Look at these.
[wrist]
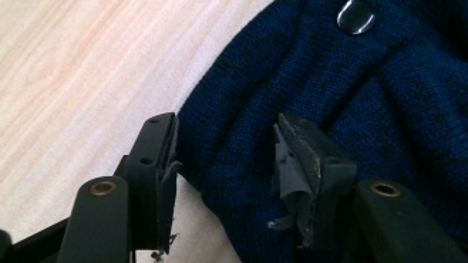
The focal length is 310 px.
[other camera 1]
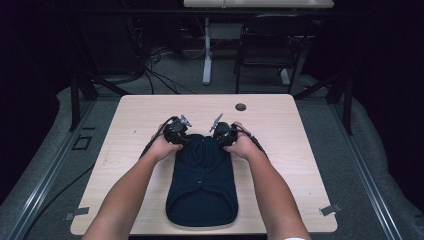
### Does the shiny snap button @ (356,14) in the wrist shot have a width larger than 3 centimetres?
no

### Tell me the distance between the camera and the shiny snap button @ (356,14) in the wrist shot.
10.7 centimetres

